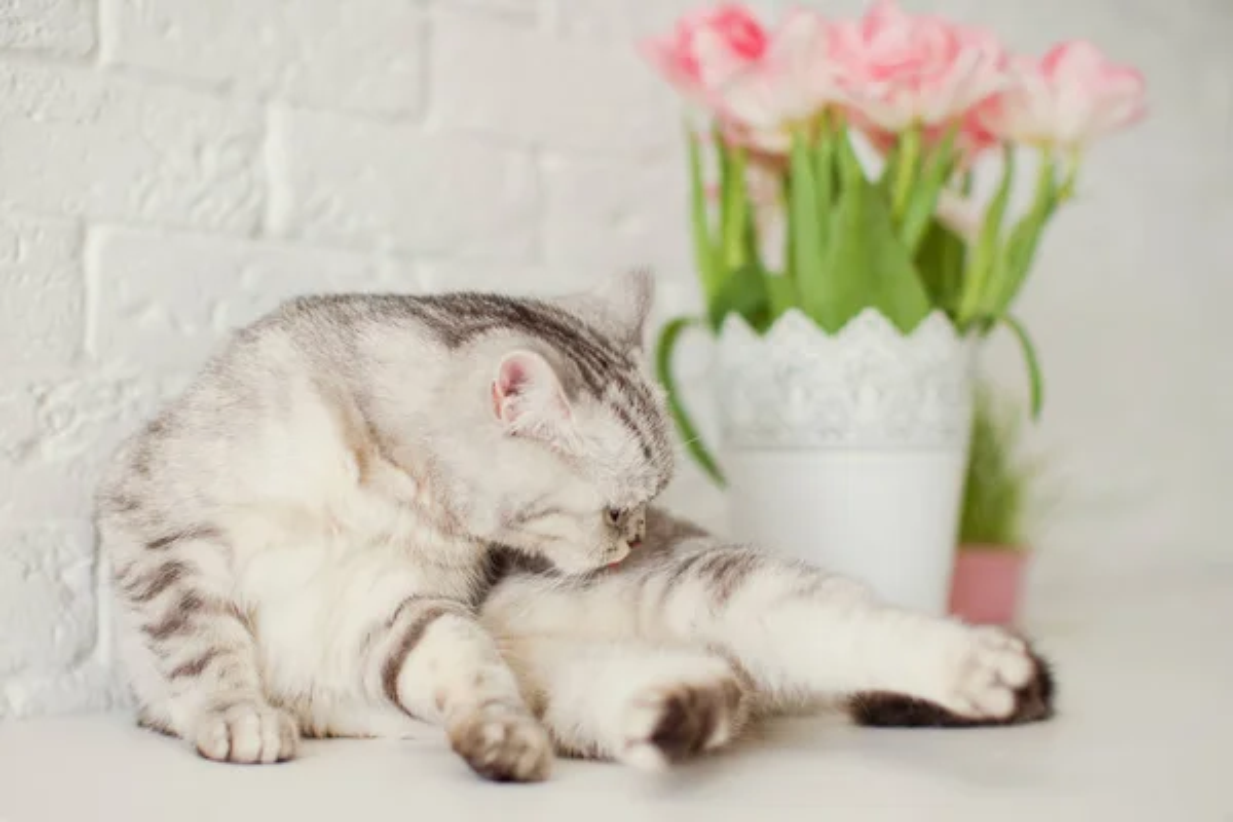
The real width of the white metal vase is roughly 14.6 centimetres.
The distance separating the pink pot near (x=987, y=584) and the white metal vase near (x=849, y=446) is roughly 18.7 centimetres.
